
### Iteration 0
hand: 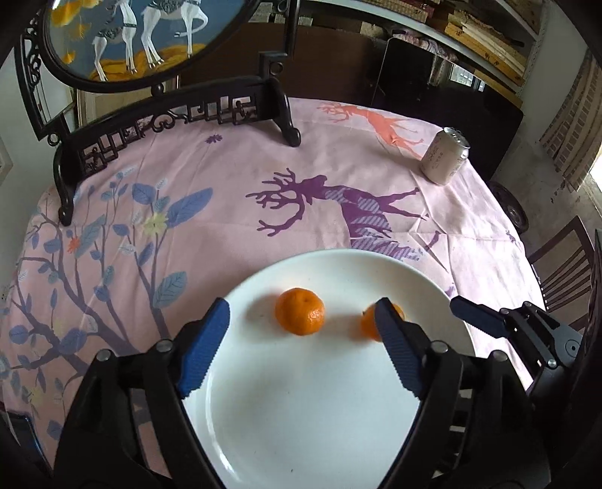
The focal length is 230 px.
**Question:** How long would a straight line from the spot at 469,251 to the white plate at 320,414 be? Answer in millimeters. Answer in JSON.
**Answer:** {"result_mm": 277}

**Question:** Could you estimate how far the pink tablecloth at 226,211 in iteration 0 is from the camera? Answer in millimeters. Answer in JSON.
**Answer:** {"result_mm": 240}


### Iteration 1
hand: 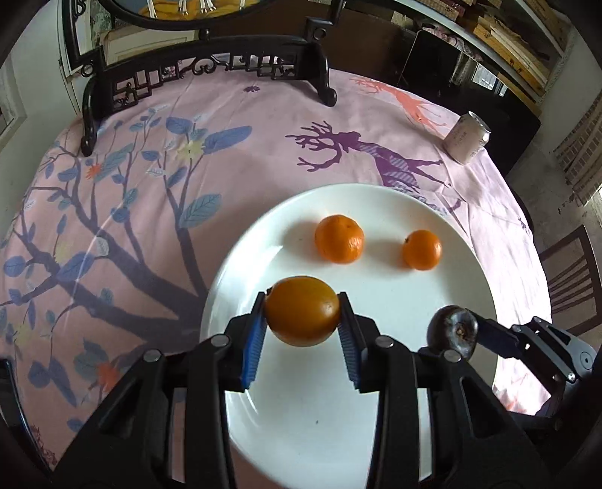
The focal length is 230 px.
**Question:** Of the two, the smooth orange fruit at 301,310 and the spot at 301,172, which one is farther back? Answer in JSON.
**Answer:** {"result": "spot at 301,172"}

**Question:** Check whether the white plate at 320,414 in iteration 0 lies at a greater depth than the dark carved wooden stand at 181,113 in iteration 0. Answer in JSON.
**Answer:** {"result": false}


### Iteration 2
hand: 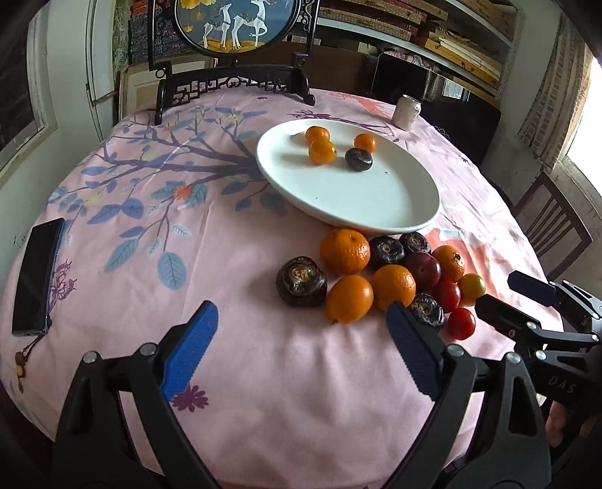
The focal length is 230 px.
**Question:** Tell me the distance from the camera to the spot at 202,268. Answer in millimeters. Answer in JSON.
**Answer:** {"result_mm": 190}

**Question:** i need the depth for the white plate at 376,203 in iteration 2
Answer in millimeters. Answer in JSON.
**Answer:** {"result_mm": 279}

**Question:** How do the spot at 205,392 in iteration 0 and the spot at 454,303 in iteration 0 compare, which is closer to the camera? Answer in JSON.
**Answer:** {"result": "spot at 205,392 in iteration 0"}


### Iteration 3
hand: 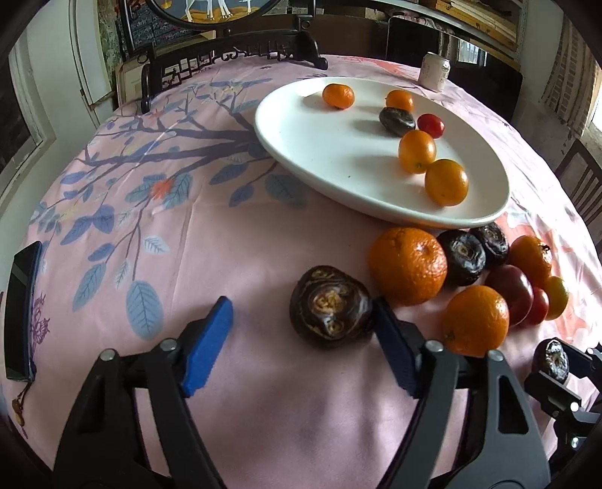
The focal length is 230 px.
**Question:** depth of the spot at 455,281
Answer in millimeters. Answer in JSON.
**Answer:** {"result_mm": 117}


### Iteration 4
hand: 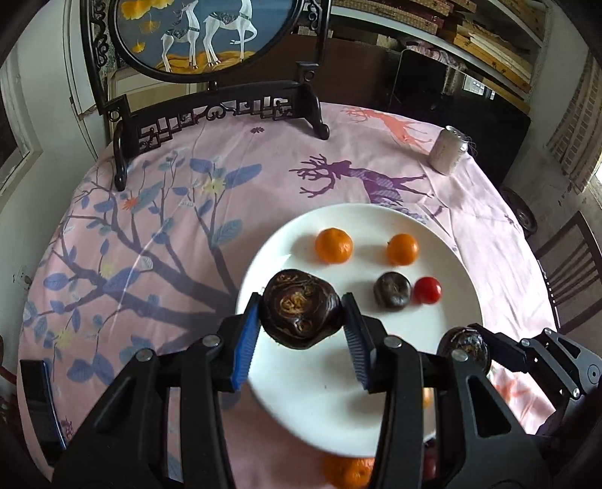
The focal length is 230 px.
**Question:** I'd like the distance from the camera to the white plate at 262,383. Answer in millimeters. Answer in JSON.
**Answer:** {"result_mm": 145}

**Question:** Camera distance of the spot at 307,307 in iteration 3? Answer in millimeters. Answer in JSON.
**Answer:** {"result_mm": 101}

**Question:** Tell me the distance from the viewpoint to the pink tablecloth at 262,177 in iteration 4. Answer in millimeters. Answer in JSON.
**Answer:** {"result_mm": 311}

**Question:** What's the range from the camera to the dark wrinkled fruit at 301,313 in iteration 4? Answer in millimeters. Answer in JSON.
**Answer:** {"result_mm": 103}

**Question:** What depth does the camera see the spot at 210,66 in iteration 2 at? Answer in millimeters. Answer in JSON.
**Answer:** {"result_mm": 901}

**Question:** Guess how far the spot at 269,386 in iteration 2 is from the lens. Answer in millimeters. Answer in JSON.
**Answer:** {"result_mm": 136}

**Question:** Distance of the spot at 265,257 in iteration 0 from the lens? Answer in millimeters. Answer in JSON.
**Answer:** {"result_mm": 215}

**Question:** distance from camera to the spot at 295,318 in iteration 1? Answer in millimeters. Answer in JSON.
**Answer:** {"result_mm": 97}

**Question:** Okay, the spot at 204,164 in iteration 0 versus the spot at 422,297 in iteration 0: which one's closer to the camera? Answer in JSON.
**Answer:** {"result": "spot at 422,297 in iteration 0"}

